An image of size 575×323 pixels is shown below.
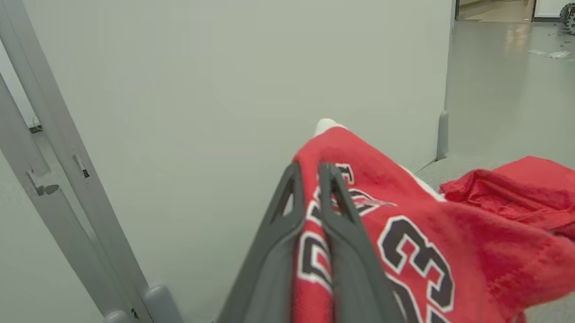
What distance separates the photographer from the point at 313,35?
2.074 feet

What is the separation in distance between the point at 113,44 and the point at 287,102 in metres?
0.31

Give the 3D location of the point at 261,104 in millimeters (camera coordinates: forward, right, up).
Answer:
(606, -45, 103)

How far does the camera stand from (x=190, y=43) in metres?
0.49

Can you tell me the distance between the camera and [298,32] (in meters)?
0.61

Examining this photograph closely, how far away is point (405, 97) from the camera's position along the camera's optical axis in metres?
0.89

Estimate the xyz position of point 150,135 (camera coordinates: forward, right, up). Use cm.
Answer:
(50.3, -20.3, 3.9)

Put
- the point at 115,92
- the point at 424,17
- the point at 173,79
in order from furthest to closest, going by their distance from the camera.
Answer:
the point at 424,17, the point at 173,79, the point at 115,92

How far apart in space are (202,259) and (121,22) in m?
0.42

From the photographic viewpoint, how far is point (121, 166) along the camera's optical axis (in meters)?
0.49

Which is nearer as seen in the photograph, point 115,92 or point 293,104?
point 115,92

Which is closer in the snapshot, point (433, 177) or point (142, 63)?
point (142, 63)

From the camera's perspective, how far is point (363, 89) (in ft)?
2.54

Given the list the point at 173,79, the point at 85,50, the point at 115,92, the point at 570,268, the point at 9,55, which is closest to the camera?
the point at 570,268

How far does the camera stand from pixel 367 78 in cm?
76.9

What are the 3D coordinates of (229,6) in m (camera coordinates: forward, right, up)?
(0.514, -0.089, 0.240)

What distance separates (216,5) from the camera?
1.644 ft

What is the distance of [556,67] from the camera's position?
2246 millimetres

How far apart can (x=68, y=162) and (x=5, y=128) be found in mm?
79

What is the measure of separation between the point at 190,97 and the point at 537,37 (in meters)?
3.73

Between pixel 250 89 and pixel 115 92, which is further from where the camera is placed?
pixel 250 89

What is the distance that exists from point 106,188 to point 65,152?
76mm

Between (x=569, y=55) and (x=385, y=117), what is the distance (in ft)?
8.87
